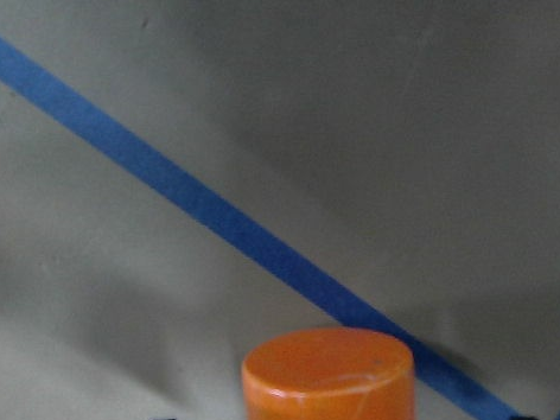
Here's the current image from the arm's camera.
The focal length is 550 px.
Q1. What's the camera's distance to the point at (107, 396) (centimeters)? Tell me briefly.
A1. Approximately 17.2 cm.

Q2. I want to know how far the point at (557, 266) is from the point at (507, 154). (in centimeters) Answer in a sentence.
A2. The distance is about 3.9 cm.

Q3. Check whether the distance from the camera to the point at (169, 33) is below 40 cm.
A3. yes

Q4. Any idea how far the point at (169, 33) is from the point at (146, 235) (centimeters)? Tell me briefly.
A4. Approximately 5.8 cm.

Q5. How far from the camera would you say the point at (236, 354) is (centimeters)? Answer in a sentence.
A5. It's about 17.1 cm away.

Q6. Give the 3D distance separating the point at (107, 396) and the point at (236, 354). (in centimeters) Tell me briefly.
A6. 4.3 cm or so.

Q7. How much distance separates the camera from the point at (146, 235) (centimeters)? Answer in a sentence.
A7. I'd say 16.6 cm.

